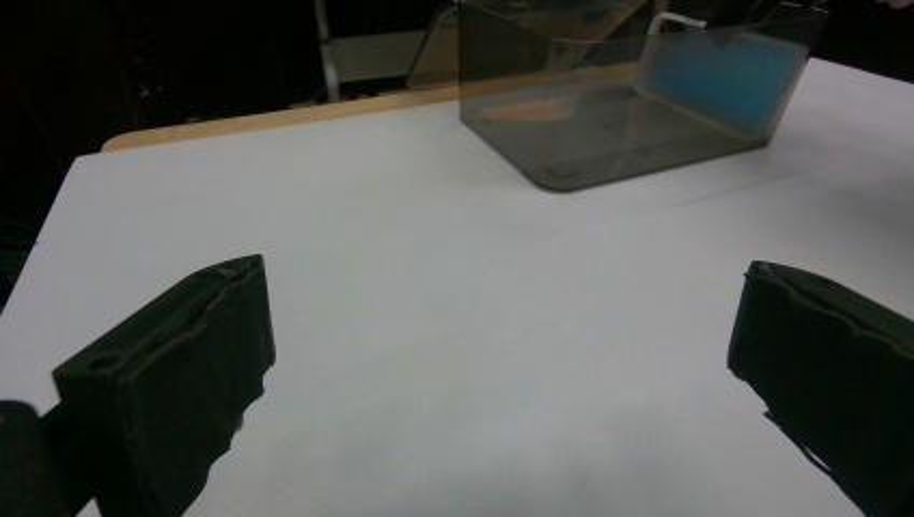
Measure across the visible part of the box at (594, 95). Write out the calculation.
Real size ≈ 25.4 cm
Edge pixels: (460, 95), (790, 95)
Apparent size = 790 - 460 = 330 px
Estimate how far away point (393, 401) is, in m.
0.189
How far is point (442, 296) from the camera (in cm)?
23.8
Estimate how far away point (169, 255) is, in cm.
26.6
